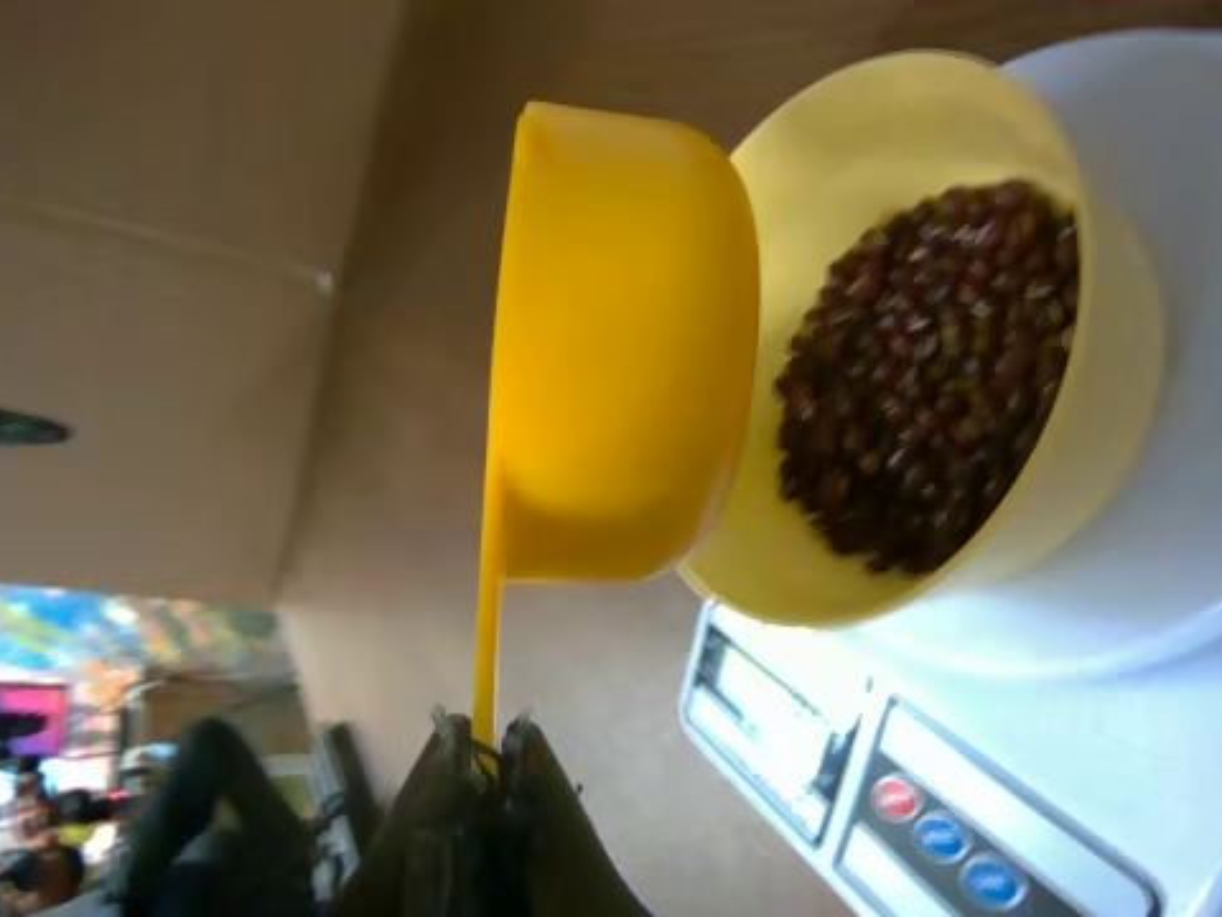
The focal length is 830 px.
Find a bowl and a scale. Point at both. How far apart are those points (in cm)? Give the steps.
Bowl: pixel (917, 123), depth ≈ 17.6 cm
Scale: pixel (1024, 750), depth ≈ 18.2 cm
Difference across the image ≈ 13.9 cm
Depth difference = 18.2 − 17.6 = 0.6 cm
Total distance = √(difference across the image² + depth difference²) = √(13.9² + 0.6²) = 13.9 cm
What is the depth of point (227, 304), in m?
0.899
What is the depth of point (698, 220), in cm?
11.1
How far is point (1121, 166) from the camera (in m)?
0.163
